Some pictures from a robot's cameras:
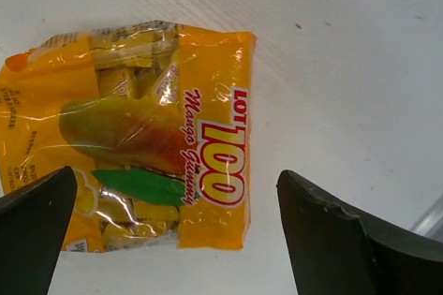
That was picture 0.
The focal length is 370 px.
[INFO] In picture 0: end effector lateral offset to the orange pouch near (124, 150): left by 3.1 cm
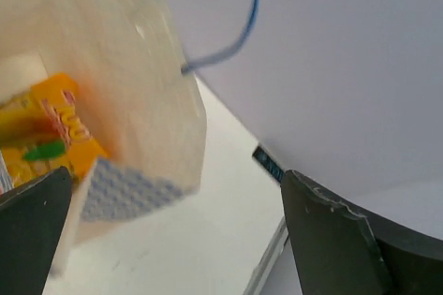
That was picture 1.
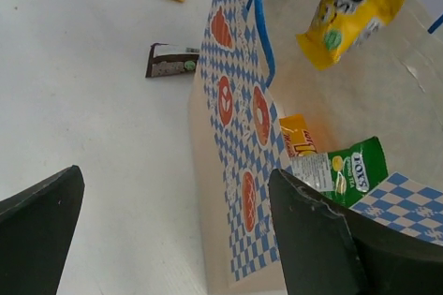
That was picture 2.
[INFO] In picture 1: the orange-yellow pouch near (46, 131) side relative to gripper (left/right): left
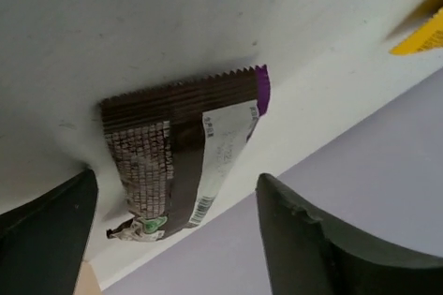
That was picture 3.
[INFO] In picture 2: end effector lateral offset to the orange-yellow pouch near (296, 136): right by 14.3 cm
